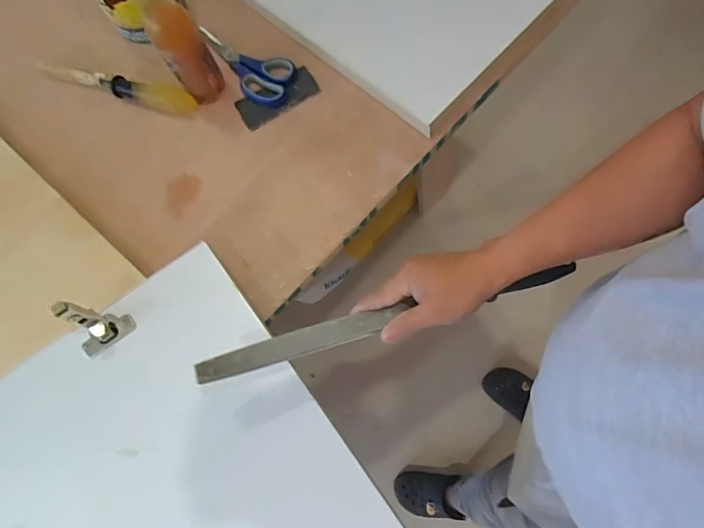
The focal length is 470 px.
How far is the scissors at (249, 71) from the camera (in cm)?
63.8
